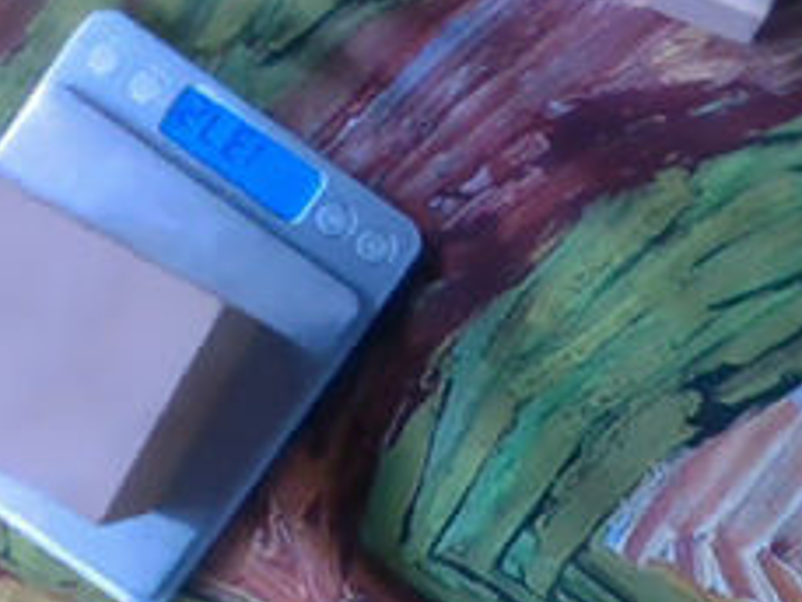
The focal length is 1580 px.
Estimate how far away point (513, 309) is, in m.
0.424
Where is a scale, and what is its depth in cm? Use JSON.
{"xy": [141, 148], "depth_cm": 41.2}
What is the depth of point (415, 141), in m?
0.424
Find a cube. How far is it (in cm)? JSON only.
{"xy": [61, 358], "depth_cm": 34.9}
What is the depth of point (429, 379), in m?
0.423
